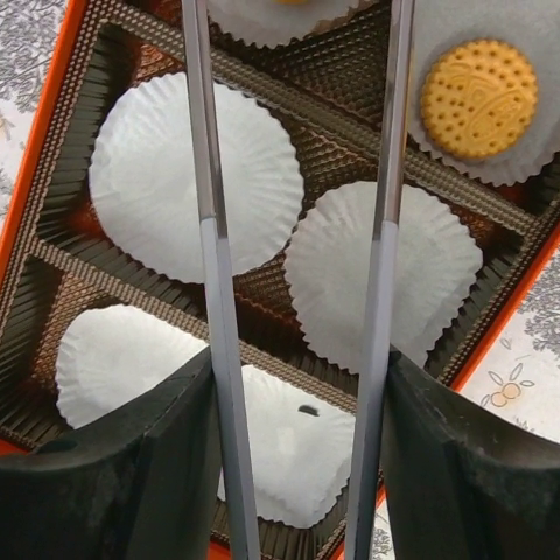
Input: If this image were displayed normally, would the swirled orange cookie located at x=482, y=86 show up on the left or right half?
Output: right
Input: Hit the swirled orange cookie located at x=482, y=86 from its left side, as seen in the image: would it move toward the picture's middle?
Output: no
